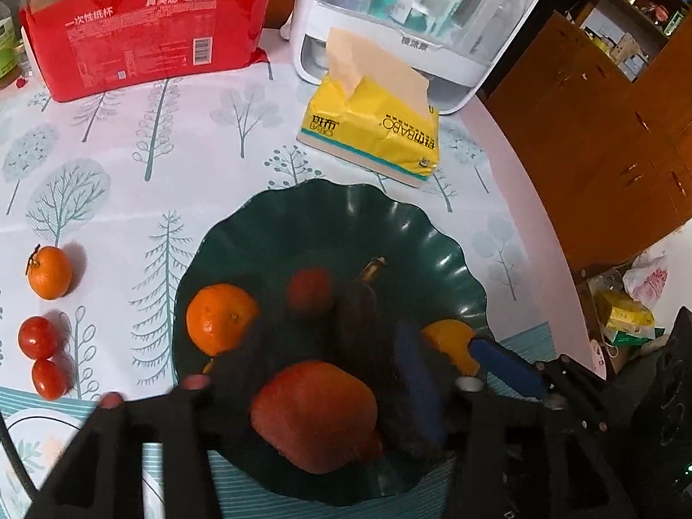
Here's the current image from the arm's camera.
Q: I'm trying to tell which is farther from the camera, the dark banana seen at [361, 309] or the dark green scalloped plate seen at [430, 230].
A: the dark green scalloped plate
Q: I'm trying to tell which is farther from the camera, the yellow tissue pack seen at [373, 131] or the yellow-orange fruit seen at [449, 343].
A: the yellow tissue pack
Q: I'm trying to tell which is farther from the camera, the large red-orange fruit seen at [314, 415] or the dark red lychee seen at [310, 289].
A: the dark red lychee
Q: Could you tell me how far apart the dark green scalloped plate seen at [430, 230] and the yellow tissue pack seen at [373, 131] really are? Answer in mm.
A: 101 millimeters
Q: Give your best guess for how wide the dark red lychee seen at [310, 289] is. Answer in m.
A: 0.030 meters
